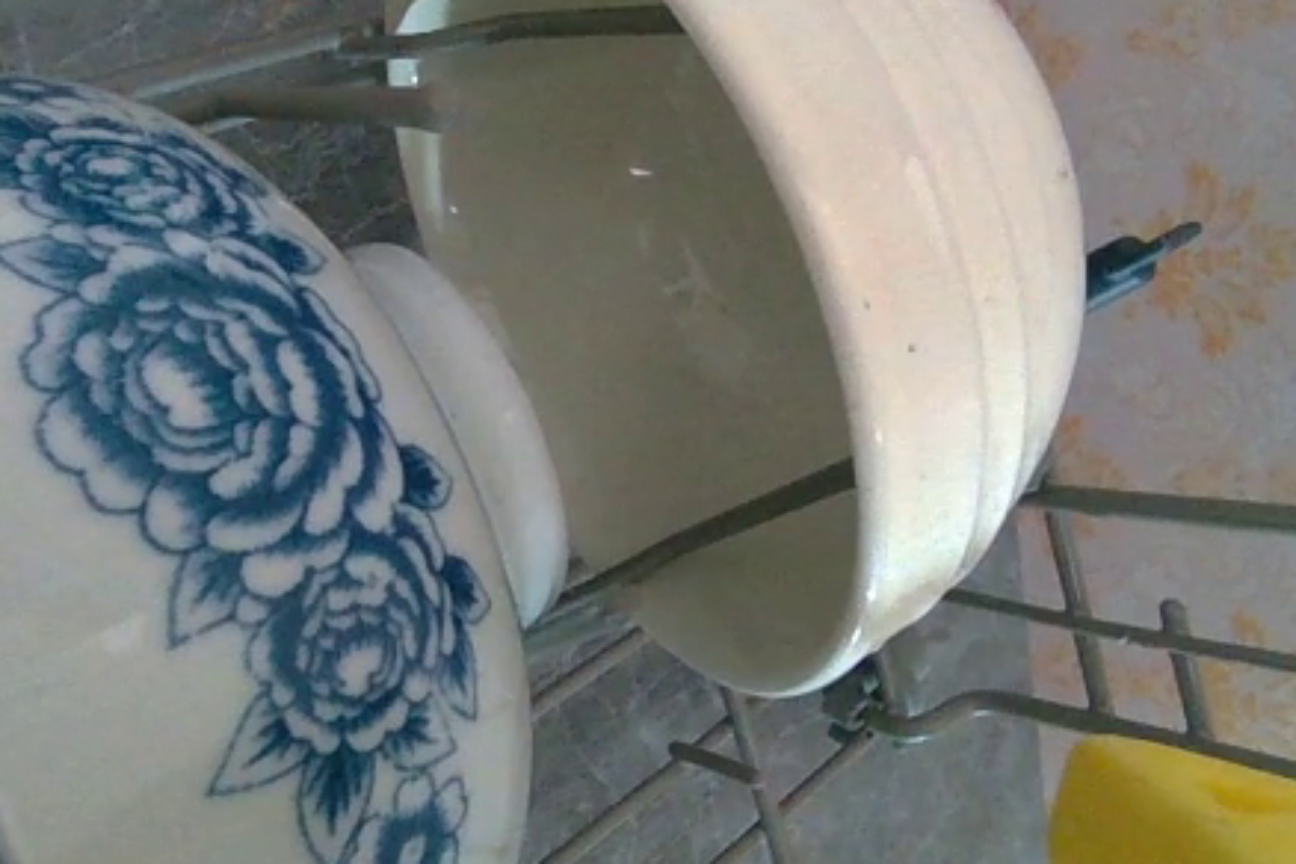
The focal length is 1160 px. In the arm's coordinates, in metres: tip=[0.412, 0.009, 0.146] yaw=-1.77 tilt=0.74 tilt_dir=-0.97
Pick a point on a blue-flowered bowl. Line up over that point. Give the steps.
Blue-flowered bowl: at (184, 427)
Where the gripper would land: (155, 590)
Error right in the image ≈ -0.031 m, after correcting for the viewing angle (in raw pixels, the point is right of the landing spot)
Error up in the image ≈ 0.029 m
Image right, in the arm's axes = (cos(yaw), sin(yaw)) = (cos(-1.77), sin(-1.77)) = (-0.198, -0.980)
Image up, in the arm's axes = (-sin(yaw), cos(yaw)) = (0.980, -0.198)
Move = error right · image right + error up · image up = -0.031 · (-0.198, -0.980) + 0.029 · (0.980, -0.198) = (0.035, 0.025) m
New position = tip + move = (0.412, 0.009) + (0.035, 0.025) = (0.447, 0.034) m
Length of the move = √(0.035² + 0.025²) = 0.043 m
Lined up already (within 0.02 m)? 0.043 ≥ 0.02, so no
